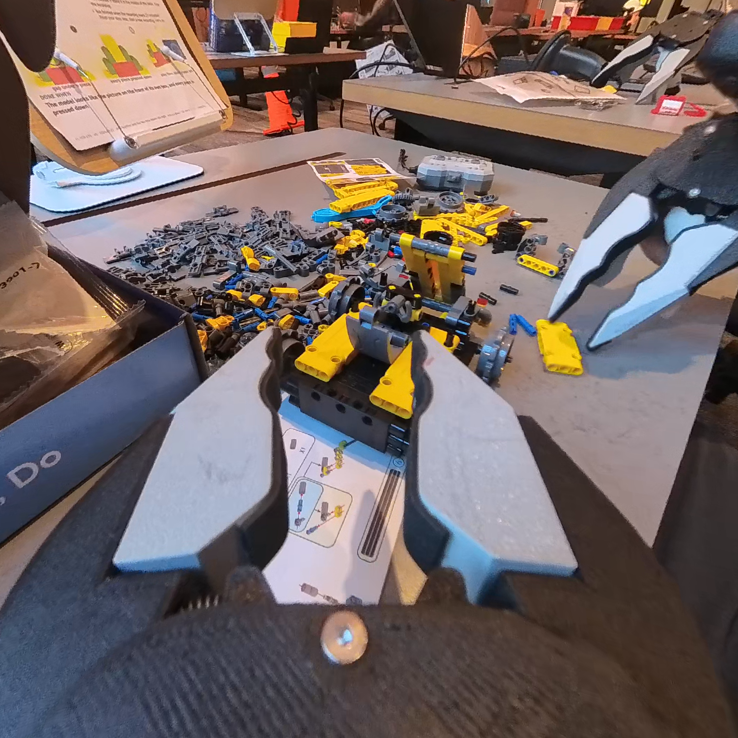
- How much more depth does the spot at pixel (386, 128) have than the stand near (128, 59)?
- 171.9 cm.
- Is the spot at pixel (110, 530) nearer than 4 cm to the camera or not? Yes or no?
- No.
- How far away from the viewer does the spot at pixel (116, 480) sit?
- 7.3 cm.
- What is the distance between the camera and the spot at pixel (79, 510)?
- 6.7 cm.
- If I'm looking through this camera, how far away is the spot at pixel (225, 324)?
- 28.3 cm.
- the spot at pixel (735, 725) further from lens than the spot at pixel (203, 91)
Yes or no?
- No.
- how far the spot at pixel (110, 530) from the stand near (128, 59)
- 57.8 cm.
